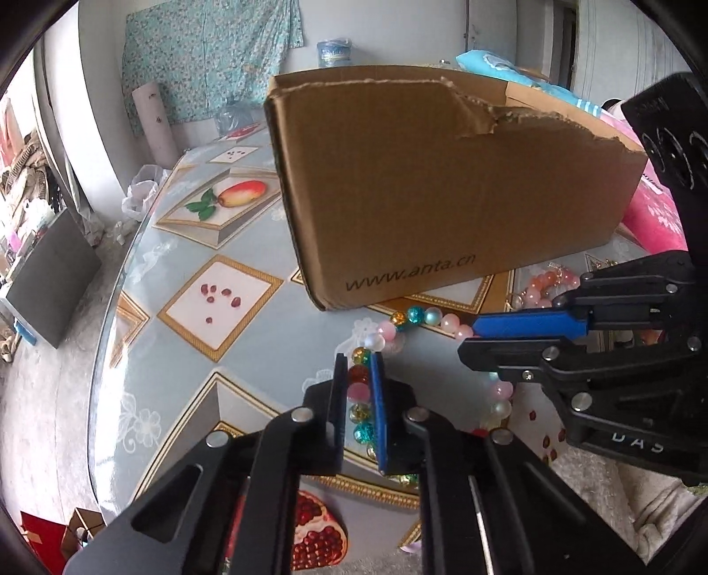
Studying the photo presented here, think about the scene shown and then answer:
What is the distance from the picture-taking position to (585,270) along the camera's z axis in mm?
170

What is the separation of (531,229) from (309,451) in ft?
0.550

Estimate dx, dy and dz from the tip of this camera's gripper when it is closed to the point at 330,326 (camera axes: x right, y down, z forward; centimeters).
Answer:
(-1.3, -1.9, 1.9)

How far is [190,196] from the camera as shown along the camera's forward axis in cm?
26.8

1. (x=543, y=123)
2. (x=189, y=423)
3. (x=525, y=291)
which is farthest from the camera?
(x=525, y=291)

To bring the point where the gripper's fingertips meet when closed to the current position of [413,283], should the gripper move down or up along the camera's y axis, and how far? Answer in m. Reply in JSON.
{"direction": "up", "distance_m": 0.043}

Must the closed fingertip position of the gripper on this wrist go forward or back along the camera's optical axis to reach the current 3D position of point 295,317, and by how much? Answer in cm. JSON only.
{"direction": "forward", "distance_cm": 2.4}

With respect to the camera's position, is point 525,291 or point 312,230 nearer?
point 312,230

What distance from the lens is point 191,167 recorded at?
0.337 meters

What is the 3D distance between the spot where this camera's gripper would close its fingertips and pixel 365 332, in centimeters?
2.4

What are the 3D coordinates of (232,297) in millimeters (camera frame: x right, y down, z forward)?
(-80, -1, 166)

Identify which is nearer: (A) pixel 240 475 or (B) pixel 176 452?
(A) pixel 240 475

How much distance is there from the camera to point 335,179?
0.301 feet

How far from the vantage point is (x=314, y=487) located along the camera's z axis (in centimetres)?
9.7

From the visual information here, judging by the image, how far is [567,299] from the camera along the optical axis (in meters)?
0.106

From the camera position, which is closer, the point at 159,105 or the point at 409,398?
the point at 409,398

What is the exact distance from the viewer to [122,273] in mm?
194

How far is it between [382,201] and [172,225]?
241mm

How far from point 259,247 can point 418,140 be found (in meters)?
0.148

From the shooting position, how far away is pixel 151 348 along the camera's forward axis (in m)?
0.141

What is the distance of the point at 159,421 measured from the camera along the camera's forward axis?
111mm

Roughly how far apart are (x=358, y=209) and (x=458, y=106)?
0.058 m

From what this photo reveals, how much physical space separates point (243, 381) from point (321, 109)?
0.128 m

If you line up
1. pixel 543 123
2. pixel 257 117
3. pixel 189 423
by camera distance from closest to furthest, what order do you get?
pixel 543 123 → pixel 189 423 → pixel 257 117

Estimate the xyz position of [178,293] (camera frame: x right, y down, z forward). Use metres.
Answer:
(-0.130, -0.004, 0.170)

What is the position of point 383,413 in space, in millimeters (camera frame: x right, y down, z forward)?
(9, 35, 78)

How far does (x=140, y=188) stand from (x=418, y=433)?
1769mm
